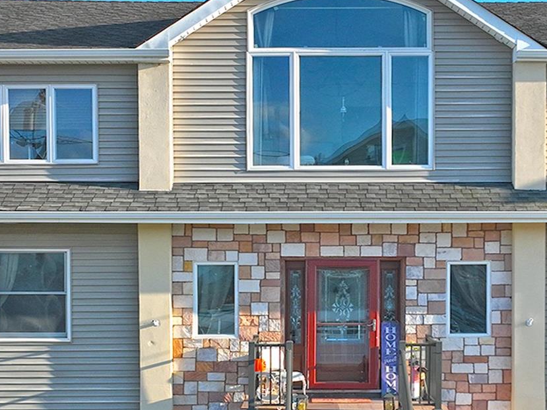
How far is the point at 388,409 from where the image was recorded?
31.1 feet

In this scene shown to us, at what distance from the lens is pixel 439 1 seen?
10.5 meters

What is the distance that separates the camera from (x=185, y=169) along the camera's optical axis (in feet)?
35.2

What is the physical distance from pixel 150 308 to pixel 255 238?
182 cm

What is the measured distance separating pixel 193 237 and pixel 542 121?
5.41 m

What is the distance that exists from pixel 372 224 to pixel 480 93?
253cm

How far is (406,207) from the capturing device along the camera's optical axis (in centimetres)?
996

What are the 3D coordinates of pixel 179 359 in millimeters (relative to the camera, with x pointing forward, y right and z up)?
(10336, -1344, -2261)

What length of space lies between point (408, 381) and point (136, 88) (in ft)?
19.1

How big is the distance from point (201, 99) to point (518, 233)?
200 inches

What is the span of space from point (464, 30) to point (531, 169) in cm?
228

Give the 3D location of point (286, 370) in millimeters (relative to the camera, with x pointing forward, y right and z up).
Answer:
(9344, 180, -2210)

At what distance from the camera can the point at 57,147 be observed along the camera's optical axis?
36.1ft

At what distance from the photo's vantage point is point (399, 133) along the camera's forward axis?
10550 millimetres

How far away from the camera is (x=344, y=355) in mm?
10451

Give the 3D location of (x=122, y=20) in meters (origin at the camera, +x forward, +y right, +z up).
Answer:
(12.37, -2.49, 3.08)

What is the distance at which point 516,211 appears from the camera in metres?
9.79

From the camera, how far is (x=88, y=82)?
11.0m
